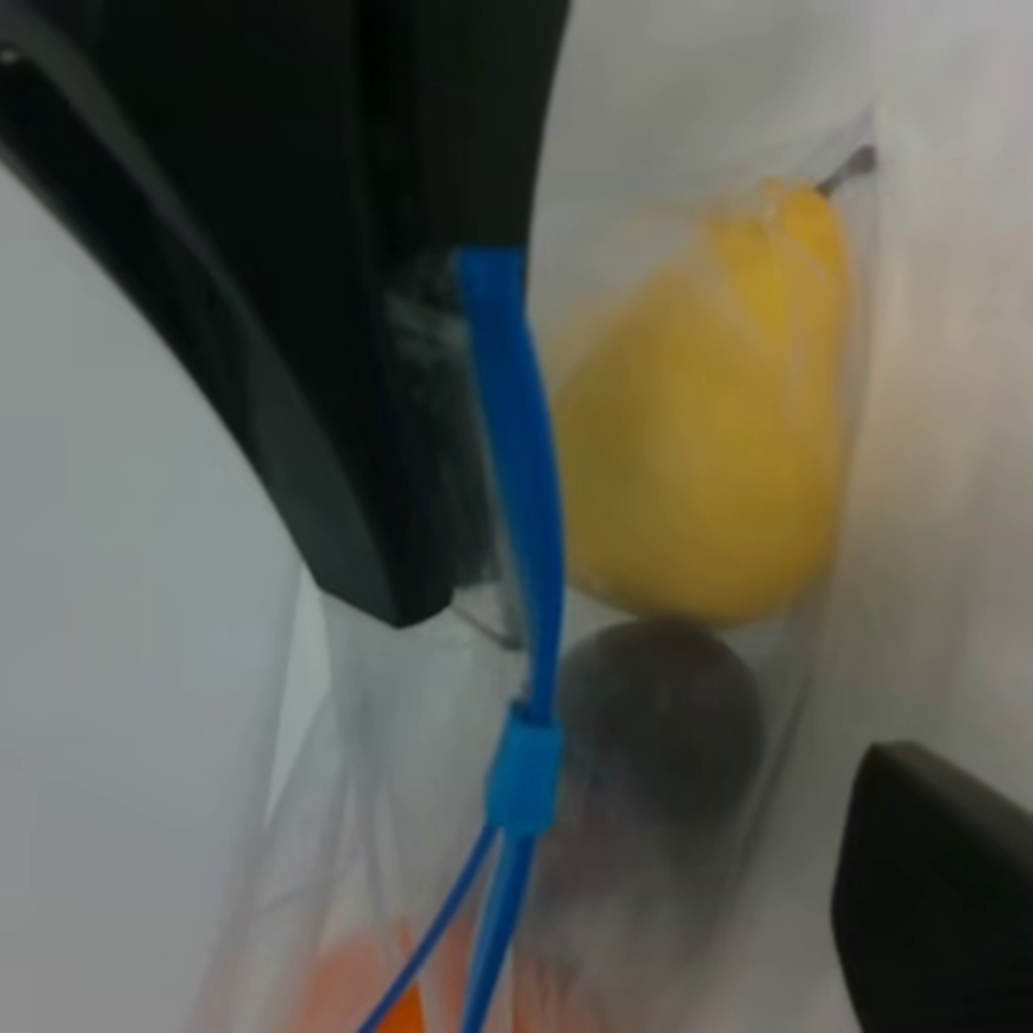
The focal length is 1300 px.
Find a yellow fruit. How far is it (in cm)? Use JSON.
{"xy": [722, 433], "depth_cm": 21.3}
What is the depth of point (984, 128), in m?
0.24
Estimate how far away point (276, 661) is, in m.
0.48
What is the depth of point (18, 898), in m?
0.45
